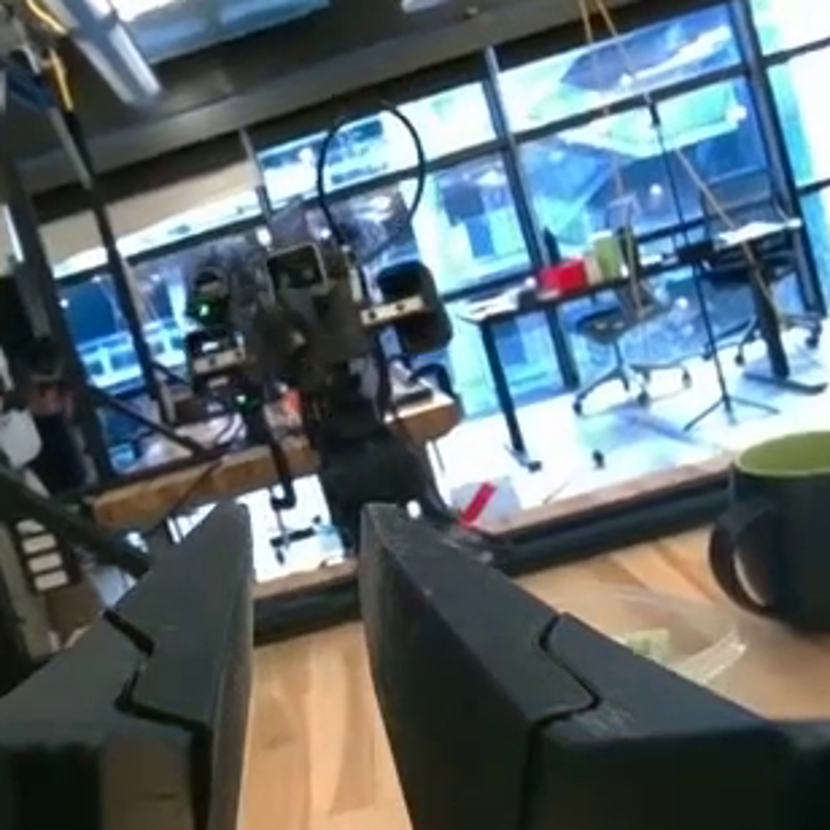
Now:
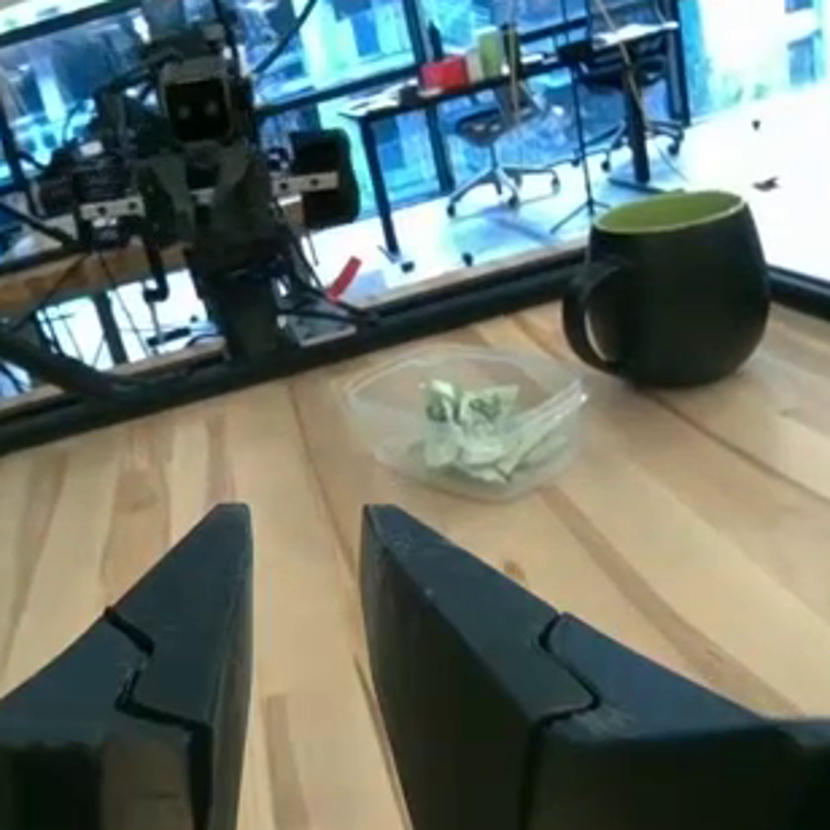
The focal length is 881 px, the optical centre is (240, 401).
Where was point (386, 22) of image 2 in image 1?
[500, 225]
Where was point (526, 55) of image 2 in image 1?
[645, 255]
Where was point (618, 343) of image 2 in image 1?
[773, 586]
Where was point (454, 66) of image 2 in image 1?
[571, 269]
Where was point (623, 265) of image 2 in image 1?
[770, 508]
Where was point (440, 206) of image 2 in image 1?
[566, 403]
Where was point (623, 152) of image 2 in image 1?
[757, 345]
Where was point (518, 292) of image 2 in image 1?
[659, 519]
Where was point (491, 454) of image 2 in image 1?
hidden
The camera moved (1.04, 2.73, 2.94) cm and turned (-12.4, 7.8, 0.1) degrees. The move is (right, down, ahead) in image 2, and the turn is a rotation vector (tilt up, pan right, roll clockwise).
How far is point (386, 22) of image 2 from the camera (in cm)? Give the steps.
Match in image 1: (500, 225)
Lens distortion: small
With the camera's turn undone = (500, 225) rotated by (12.4, -7.8, -0.1) degrees = (386, 23)
Shift in y = 23 − 22 = 1 px, too small to triangulate
Depth by eye ≈ 439.4 cm
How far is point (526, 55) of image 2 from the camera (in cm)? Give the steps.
Match in image 1: (645, 255)
Lens distortion: small
With the camera's turn undone = (645, 255) rotated by (12.4, -7.8, -0.1) degrees = (526, 61)
Shift in y = 61 − 55 = 6 px, too small to triangulate
Depth by eye ≈ 437.5 cm
